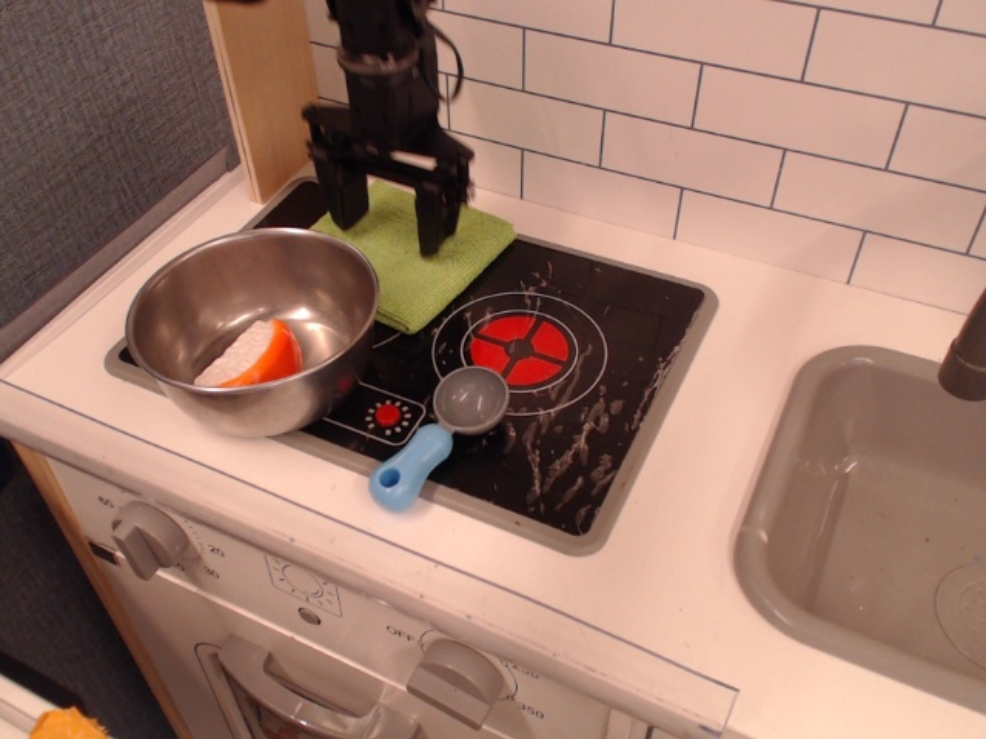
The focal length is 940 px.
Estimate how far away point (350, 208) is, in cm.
54.0
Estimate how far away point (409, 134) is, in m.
0.490
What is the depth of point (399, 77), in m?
0.463
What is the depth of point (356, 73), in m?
0.452
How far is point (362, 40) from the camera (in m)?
0.448
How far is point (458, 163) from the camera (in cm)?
48.1
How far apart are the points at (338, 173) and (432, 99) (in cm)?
6.6
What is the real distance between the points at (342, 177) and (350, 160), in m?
0.012
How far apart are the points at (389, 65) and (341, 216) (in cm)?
10.9
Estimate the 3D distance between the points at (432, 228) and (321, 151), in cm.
7.4
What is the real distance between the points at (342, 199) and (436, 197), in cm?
7.0
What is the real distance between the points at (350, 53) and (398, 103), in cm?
3.3
